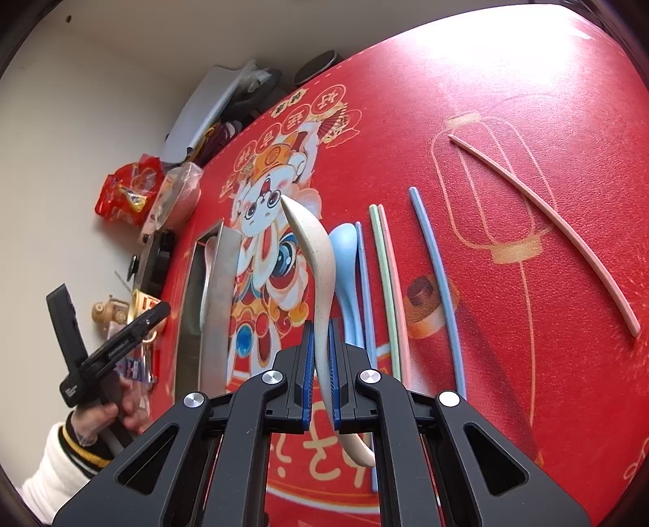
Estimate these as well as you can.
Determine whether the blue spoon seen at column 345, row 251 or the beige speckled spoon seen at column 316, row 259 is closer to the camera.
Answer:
beige speckled spoon
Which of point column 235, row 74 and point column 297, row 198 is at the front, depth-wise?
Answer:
point column 297, row 198
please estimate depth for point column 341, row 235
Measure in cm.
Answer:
21.4
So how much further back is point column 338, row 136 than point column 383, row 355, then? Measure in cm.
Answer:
11.8
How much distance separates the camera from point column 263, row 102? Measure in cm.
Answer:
96.0
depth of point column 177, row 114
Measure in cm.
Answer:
91.5
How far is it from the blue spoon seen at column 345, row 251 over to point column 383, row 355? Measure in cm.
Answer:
8.7
